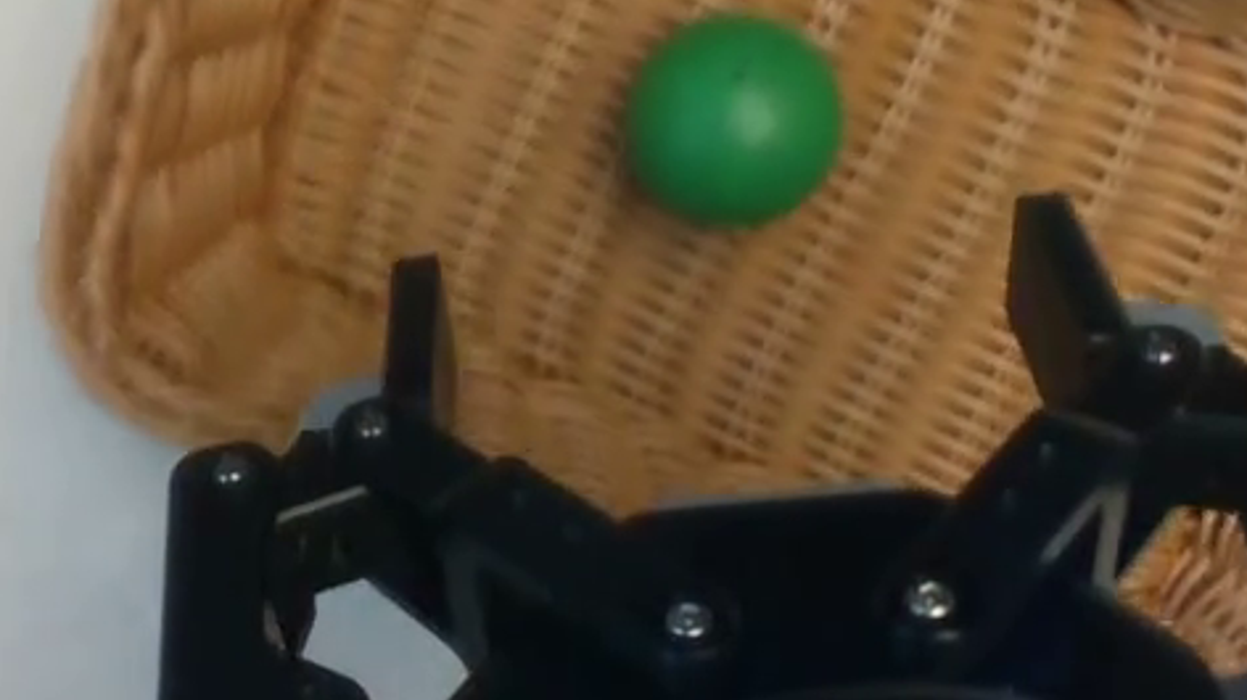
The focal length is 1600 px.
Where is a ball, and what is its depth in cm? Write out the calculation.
Pixel: (733, 106)
Endpoints: (624, 120), (841, 120)
Apparent span = 841 - 624 = 217 px
Physical span: about 4.4 cm
Distance = focal length * physical span / apparent span = 1600 * 4.4 / 217 = 32.4 cm
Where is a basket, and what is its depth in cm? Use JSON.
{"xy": [376, 30], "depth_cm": 35.0}
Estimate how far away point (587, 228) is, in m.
0.365
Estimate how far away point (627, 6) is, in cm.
34.9
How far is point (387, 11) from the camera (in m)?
0.349
